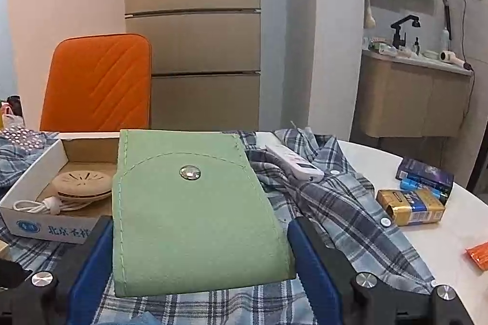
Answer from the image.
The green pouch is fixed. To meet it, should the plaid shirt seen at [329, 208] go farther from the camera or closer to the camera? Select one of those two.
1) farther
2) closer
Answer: 2)
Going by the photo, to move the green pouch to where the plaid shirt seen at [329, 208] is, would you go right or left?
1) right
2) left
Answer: 1)
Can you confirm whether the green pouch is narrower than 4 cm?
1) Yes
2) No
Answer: 2)
